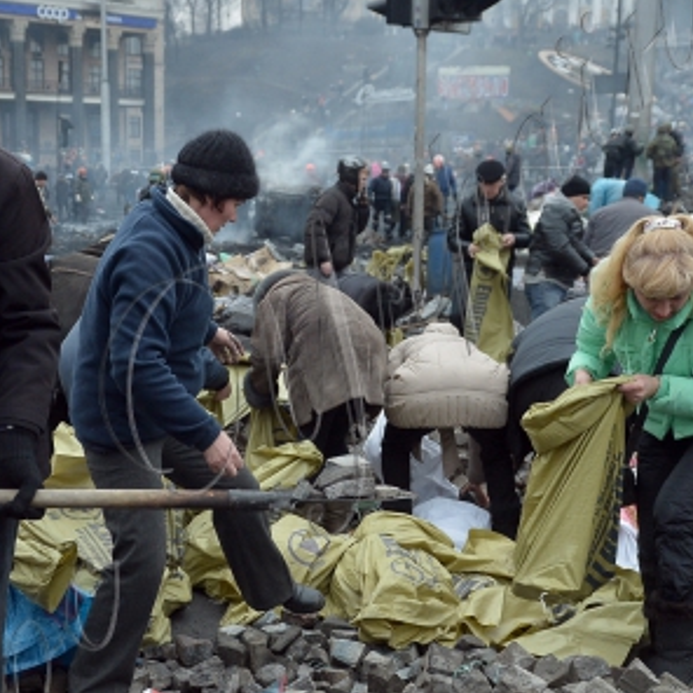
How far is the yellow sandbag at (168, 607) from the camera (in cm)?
472.3
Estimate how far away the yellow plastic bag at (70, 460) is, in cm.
507.4
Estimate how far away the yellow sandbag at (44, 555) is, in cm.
428.5
